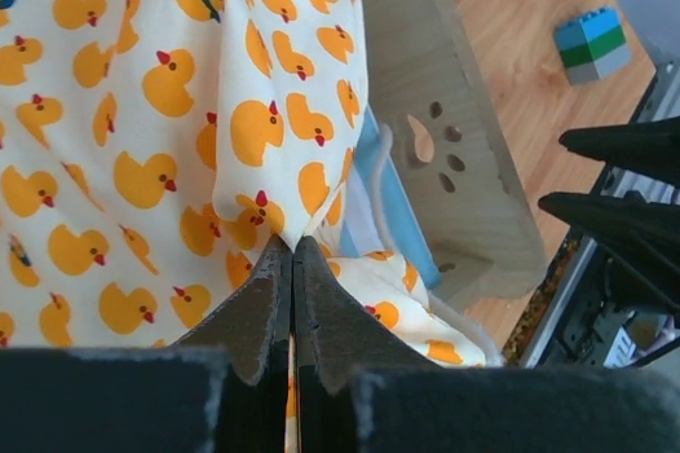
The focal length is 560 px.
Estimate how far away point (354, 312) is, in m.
0.09
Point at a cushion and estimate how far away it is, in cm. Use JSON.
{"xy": [62, 83], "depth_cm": 17.8}
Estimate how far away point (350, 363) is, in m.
0.07
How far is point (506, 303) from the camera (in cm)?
50.5
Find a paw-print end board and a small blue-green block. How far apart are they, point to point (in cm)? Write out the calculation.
Paw-print end board: at (445, 141), depth ≈ 32.1 cm
Small blue-green block: at (590, 44), depth ≈ 54.0 cm
Offset in the image plane ≈ 22.7 cm
Depth offset = 54.0 − 32.1 = 21.9 cm
Straight-line distance = √(offset in the image plane² + depth offset²) = √(22.7² + 21.9²) = 31.5 cm
